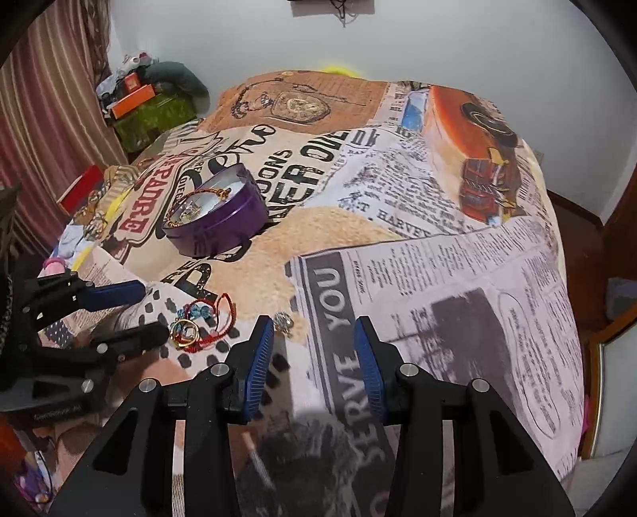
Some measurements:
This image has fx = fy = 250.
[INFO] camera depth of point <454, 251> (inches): 7.1
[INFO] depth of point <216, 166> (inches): 11.0
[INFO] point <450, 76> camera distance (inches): 31.5
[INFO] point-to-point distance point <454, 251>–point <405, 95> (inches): 21.7
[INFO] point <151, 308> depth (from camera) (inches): 5.9
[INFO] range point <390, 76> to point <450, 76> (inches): 12.6
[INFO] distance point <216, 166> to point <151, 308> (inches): 8.0
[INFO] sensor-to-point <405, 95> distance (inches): 19.6
